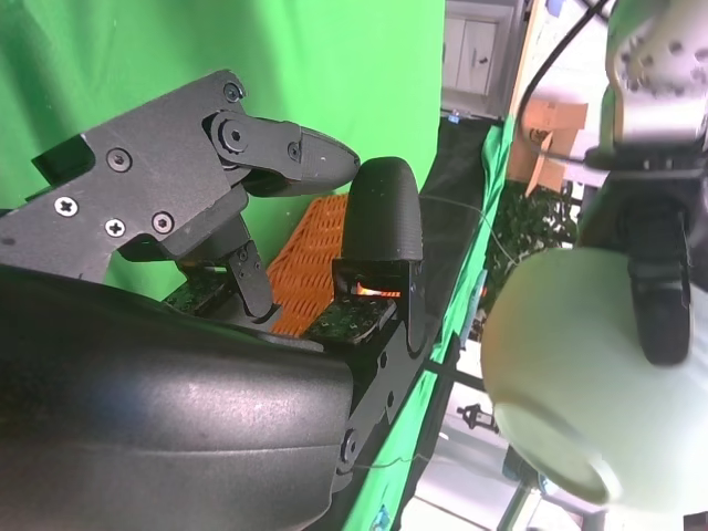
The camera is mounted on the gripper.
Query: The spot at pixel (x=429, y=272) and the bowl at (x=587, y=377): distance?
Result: 78.9 centimeters
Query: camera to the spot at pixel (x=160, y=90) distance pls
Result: 21.5 centimeters
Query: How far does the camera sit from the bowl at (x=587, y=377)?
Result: 24.2 centimeters
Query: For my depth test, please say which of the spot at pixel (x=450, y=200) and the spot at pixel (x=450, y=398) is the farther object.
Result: the spot at pixel (x=450, y=398)
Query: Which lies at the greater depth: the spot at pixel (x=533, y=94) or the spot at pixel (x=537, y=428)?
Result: the spot at pixel (x=533, y=94)
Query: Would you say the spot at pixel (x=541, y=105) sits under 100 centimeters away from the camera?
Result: no
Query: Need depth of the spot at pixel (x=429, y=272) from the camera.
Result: 102.9 centimeters
